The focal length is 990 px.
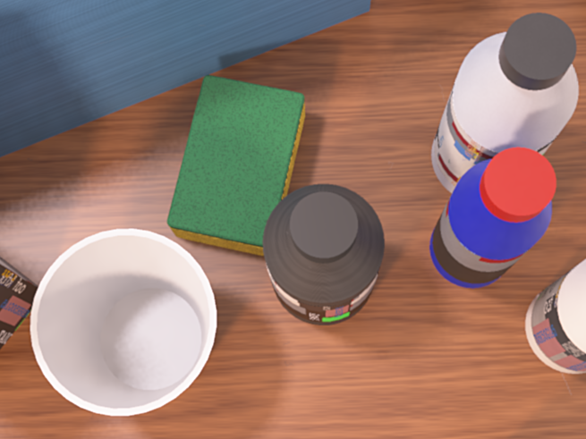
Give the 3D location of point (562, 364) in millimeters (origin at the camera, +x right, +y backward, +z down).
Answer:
(140, -520, 76)

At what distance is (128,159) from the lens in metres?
0.577

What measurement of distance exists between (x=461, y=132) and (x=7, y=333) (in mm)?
270

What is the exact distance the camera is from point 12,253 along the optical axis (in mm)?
566

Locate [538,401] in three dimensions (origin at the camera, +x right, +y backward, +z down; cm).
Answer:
(13.3, -54.0, 9.8)

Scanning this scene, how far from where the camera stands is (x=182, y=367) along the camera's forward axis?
545 mm

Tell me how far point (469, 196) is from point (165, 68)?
0.199 meters

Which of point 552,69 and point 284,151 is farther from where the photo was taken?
point 284,151

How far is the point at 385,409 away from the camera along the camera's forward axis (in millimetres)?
541

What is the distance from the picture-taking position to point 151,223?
568 mm

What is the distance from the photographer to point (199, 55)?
55.7 centimetres

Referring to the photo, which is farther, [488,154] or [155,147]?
[155,147]

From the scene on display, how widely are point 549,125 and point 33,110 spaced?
0.272m

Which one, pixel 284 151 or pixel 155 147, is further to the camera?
pixel 155 147

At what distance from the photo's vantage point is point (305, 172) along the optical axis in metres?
0.572

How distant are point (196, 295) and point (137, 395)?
0.061 meters

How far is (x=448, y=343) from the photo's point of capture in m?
0.548
